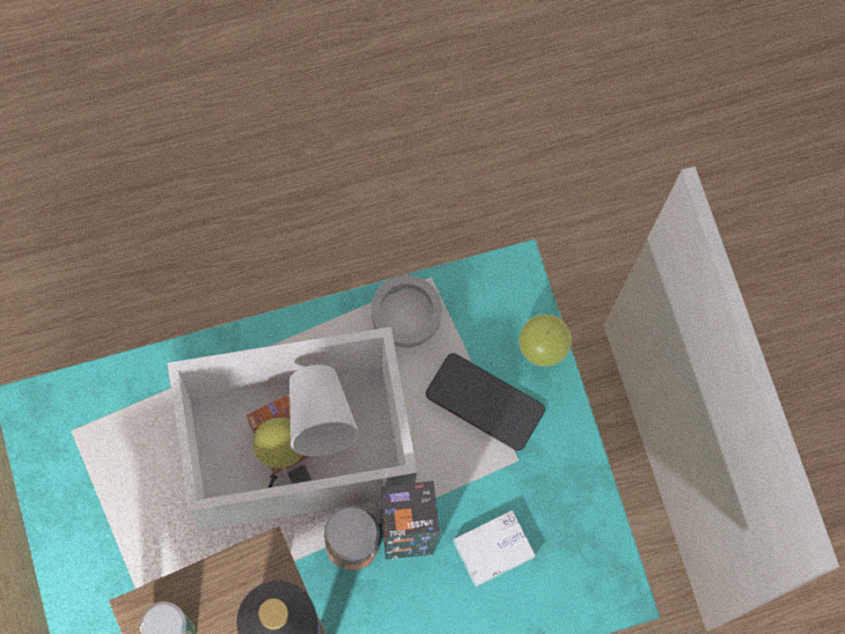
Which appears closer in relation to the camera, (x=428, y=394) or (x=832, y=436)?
(x=428, y=394)

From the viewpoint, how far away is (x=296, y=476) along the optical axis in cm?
237.4

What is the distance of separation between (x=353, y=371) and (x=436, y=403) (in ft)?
0.415

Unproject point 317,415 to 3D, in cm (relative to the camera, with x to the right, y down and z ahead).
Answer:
(-13.7, 12.7, 222.5)

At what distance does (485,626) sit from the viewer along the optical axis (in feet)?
7.733

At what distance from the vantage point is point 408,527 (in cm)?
218.3

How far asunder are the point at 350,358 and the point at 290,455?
171 millimetres

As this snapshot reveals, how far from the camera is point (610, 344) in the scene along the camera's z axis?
3.218 meters

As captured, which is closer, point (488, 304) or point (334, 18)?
point (488, 304)

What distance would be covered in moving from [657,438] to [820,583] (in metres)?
0.411

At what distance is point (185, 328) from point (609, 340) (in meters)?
0.794

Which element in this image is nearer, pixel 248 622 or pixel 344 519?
pixel 248 622

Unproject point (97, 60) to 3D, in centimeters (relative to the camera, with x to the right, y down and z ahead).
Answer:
(-63.4, -50.0, 334.4)

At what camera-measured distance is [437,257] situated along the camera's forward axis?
10.685 feet

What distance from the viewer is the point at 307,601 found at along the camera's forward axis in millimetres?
1872

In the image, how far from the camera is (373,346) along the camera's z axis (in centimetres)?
232.6

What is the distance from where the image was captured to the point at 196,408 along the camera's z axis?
242.3cm
